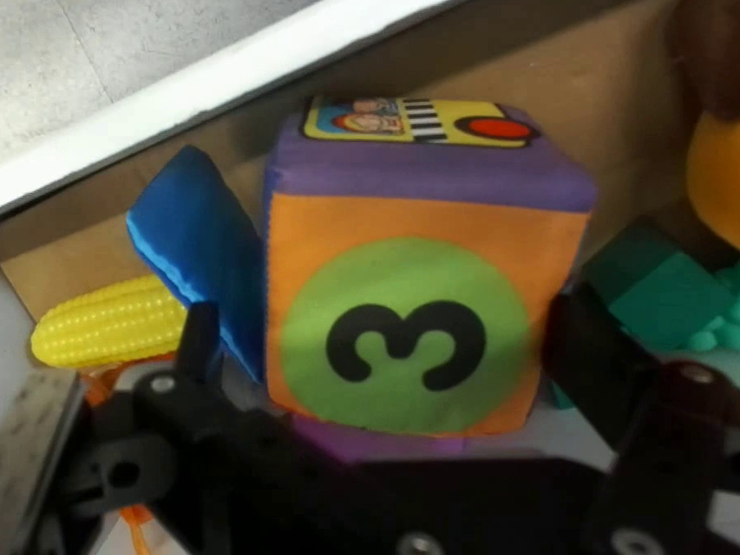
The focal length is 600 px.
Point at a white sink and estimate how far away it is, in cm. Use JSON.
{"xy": [128, 117], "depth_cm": 16.1}
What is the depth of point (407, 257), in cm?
15.0
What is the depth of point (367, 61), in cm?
21.3
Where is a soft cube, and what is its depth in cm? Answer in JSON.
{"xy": [405, 220], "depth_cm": 14.6}
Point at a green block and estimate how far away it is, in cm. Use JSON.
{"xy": [663, 289], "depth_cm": 20.1}
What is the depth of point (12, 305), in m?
0.27
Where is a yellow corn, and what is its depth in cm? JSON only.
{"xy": [112, 325], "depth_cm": 23.8}
